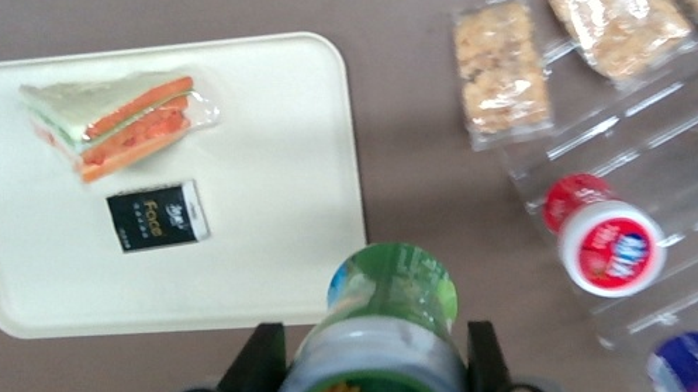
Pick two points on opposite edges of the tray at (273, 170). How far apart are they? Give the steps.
Real size: about 27.2 cm
Opposite edges: (144, 47), (172, 330)
Size in the image = sqrt((172 - 144)^2 + (330 - 47)^2) = 284 px
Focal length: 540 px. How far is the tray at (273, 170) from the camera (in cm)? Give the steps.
Distance from the camera = focal length * real size / size in the image = 540 * 27.2 / 284 = 51.7 cm
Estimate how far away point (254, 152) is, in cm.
48.3
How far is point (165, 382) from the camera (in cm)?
54.7
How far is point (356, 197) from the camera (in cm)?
48.4
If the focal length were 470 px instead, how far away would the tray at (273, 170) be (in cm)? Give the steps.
Distance from the camera = focal length * real size / size in the image = 470 * 27.2 / 284 = 45.0 cm
